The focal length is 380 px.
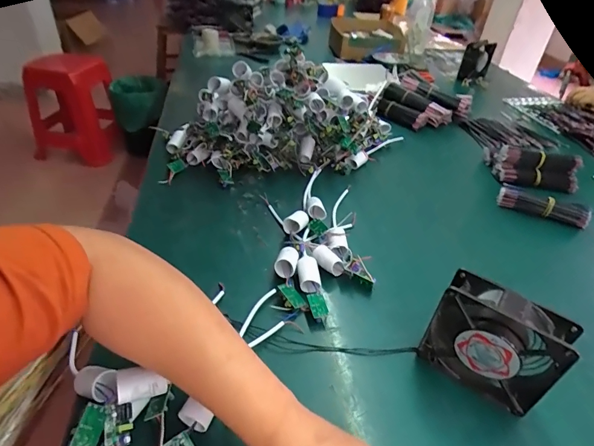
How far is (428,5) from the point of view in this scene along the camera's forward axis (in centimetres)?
174.9

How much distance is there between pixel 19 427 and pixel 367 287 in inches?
44.10

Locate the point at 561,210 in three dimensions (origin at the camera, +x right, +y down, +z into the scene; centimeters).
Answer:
(49.2, -2.3, 70.9)

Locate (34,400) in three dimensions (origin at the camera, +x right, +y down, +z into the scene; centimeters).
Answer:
(-75.6, 51.1, 109.7)

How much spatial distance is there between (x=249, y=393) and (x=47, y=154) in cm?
262.3

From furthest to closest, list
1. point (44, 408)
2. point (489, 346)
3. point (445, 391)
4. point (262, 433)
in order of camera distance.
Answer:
point (44, 408) > point (445, 391) > point (489, 346) > point (262, 433)

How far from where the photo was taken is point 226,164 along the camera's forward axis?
0.738m

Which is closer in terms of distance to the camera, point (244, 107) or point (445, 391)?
point (445, 391)

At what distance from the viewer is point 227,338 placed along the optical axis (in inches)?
12.54

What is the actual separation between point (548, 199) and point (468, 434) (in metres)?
0.509

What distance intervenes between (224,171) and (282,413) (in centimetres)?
52.2

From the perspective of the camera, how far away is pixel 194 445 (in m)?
0.348

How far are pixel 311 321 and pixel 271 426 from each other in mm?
196

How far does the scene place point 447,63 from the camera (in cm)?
173.9

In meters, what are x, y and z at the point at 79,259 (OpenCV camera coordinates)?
(-0.174, 0.029, 0.304)

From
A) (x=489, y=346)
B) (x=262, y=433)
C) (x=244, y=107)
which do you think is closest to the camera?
(x=262, y=433)

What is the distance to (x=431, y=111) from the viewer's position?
40.14 inches

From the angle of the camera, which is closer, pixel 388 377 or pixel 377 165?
pixel 388 377

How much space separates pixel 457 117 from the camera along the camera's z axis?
42.94 inches

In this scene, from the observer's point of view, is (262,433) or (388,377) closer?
(262,433)

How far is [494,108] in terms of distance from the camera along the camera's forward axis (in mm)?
1576

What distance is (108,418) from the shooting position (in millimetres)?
337

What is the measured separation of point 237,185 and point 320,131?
19.7cm
